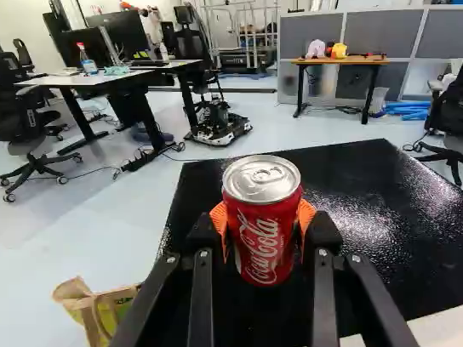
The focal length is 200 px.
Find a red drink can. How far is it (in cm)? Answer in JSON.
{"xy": [262, 242], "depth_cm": 15.1}
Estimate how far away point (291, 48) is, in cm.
277.8
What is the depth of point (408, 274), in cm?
22.2
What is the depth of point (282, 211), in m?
0.14
